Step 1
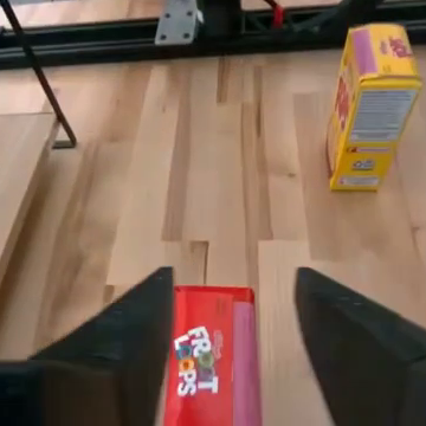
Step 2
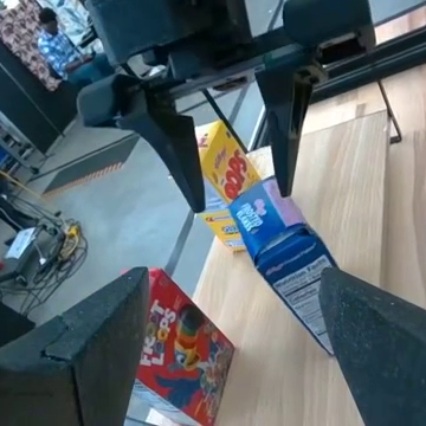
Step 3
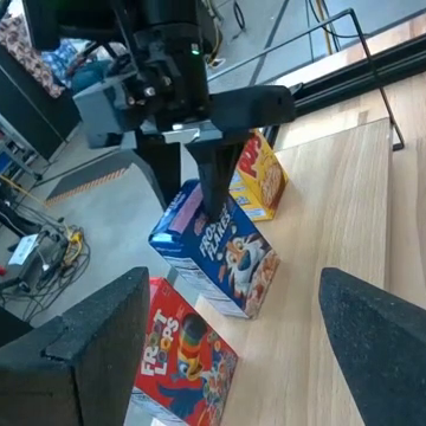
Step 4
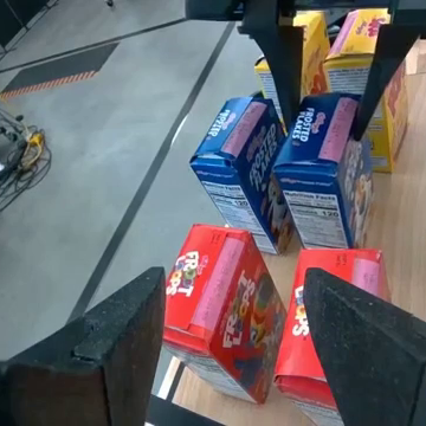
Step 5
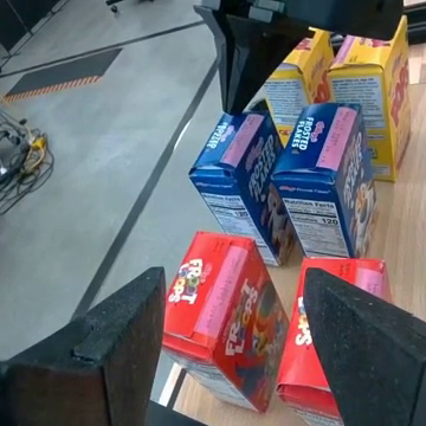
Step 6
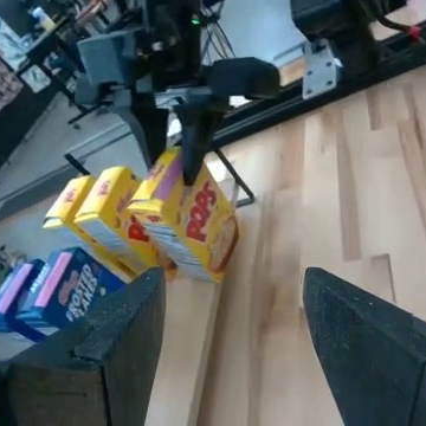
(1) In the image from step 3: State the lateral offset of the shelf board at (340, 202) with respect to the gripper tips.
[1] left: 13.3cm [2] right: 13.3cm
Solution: 2
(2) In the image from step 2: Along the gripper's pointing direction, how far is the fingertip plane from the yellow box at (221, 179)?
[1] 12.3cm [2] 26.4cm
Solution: 2
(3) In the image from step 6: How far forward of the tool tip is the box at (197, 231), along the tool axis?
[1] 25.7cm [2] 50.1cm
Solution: 1
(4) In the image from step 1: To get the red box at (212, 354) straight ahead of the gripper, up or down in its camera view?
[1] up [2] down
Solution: 2
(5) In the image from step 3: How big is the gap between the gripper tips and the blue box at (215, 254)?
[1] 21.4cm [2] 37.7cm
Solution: 1
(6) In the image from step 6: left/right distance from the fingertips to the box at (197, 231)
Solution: Left: 1.4cm
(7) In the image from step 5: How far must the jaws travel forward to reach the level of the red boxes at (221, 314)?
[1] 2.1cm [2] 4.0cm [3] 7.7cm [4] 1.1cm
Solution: 3
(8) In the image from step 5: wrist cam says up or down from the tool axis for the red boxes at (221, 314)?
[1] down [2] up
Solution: 1
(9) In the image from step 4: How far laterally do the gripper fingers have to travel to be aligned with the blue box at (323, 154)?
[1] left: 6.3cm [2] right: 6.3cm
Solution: 2
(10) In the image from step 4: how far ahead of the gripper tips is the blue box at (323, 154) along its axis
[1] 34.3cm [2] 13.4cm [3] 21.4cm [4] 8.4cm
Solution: 2
